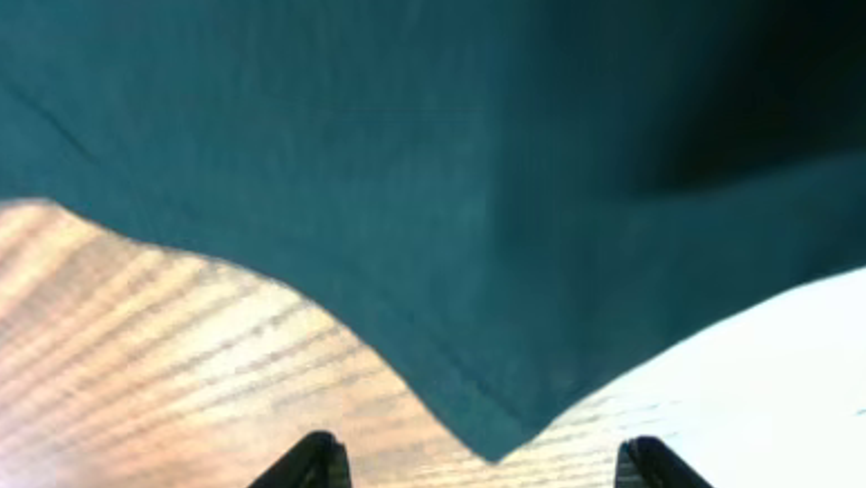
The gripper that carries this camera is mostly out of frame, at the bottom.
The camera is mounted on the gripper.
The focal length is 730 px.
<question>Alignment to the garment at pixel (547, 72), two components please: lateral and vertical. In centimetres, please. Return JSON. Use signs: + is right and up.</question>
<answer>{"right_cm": 1.2, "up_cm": 4.0}</answer>
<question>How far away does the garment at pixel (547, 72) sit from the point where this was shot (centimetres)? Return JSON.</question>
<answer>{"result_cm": 12.6}</answer>
